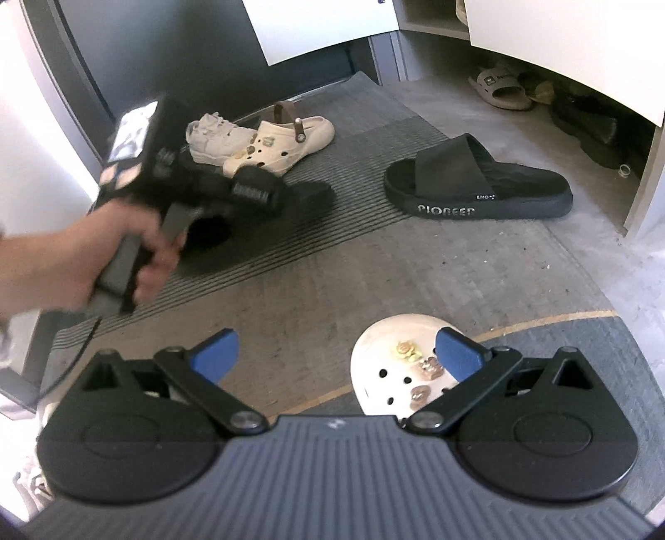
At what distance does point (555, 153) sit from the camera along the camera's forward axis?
0.444 m

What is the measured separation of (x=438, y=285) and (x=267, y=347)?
21.1 centimetres

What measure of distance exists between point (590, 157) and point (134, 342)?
86.6 centimetres

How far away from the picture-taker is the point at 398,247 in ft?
1.294

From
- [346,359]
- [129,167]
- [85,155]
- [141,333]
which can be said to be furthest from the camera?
[85,155]

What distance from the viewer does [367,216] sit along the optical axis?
1.474 ft

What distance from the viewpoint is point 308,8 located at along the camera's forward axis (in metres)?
0.602

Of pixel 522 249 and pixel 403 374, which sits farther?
pixel 522 249

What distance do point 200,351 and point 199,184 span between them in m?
0.177

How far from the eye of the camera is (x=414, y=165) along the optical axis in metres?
0.451

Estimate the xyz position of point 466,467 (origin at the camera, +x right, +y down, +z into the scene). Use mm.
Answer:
(22, 36, 42)

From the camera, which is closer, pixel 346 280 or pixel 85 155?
pixel 346 280

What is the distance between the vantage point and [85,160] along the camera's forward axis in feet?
2.256

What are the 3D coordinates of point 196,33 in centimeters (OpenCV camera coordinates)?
(-45.2, -72.0, 70.1)

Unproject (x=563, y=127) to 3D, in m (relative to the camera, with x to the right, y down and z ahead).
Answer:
(0.470, -0.280, 0.480)

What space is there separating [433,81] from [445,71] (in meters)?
0.093

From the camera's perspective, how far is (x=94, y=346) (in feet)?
1.401

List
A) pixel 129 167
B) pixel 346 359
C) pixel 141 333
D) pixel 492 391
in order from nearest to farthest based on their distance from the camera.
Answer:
pixel 492 391
pixel 129 167
pixel 346 359
pixel 141 333

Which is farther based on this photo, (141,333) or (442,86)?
(442,86)

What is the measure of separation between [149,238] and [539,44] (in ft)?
1.726

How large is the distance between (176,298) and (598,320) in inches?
22.97

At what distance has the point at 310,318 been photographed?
0.359 m

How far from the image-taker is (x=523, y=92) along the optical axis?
0.565 m
